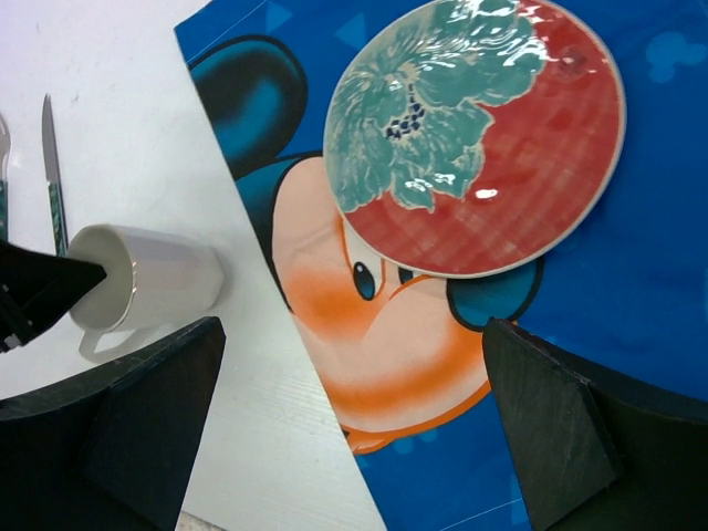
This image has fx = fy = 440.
Input: Need the farther of the point at [329, 95] and the point at [174, 459] from the camera.
Output: the point at [329, 95]
Input: Find the depth of the point at [570, 25]. Report lengths in centimeters.
Output: 29.8 centimeters
Input: Along the viewing direction, how far away is the point at [358, 417] (centimeters)?
Output: 35.6 centimeters
Input: Does the point at [205, 103] or the point at [483, 455] sit farther from the camera?
Output: the point at [205, 103]
Input: camera to the point at [283, 334] distance pls
Report lengths in centimeters.
Output: 38.8 centimeters
Input: Distance between the point at [570, 25] and the point at [483, 455] please
Report lengths in centimeters.
Output: 31.0 centimeters
Input: If you stretched a string from the point at [283, 334] straight to the point at [358, 417], how long would it be (centimeters)?
Output: 9.7 centimeters
